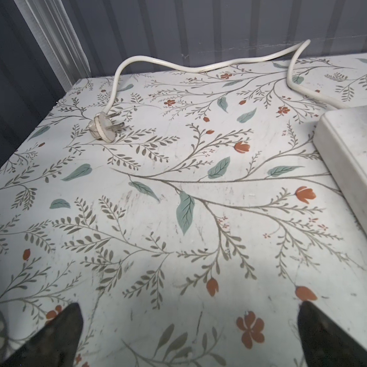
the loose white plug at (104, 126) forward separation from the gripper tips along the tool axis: 19 centimetres.
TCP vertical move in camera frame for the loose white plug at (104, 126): Up.
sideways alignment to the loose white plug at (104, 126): 9 centimetres to the left.
